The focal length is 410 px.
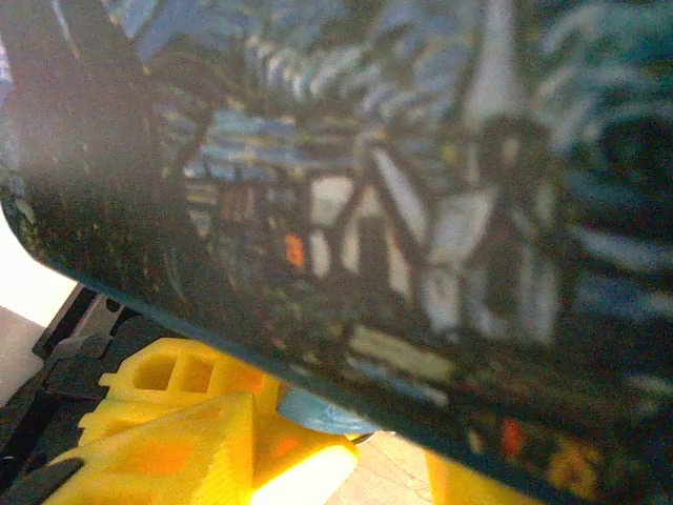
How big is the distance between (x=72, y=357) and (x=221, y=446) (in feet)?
0.250

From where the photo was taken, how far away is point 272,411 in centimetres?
10.1

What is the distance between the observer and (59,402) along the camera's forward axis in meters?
0.115

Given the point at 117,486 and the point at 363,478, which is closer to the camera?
the point at 117,486

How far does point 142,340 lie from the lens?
12.0cm

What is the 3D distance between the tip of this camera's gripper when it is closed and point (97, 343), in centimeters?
7.5

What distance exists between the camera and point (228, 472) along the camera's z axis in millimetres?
70

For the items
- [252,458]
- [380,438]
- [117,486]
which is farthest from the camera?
[380,438]

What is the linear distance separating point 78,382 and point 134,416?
0.024 metres

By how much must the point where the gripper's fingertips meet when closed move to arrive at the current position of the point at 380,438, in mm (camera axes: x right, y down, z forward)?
(15, 28, 48)

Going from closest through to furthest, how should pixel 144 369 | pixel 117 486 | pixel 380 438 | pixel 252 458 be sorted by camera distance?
1. pixel 117 486
2. pixel 252 458
3. pixel 144 369
4. pixel 380 438

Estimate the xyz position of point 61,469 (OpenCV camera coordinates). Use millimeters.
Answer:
(-40, 32, 60)

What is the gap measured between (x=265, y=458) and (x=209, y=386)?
24 mm

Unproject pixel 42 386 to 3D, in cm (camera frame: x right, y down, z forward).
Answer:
(-8.1, 3.7, 11.5)

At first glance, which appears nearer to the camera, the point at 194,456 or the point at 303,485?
the point at 194,456

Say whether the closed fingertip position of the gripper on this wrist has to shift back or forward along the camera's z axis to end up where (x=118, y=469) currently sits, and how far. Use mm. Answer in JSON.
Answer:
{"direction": "back", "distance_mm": 32}

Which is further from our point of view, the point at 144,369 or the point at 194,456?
the point at 144,369

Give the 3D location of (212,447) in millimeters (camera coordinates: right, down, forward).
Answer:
(-19, 31, 66)

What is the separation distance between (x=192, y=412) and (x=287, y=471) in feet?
0.090

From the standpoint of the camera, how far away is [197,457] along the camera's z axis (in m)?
0.063

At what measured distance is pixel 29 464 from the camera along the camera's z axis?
10.8 centimetres

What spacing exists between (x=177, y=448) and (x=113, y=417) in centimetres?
4.2

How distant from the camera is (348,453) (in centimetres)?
10.0

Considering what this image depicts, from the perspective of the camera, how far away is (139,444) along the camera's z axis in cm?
6.9

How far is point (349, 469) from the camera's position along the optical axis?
103 mm
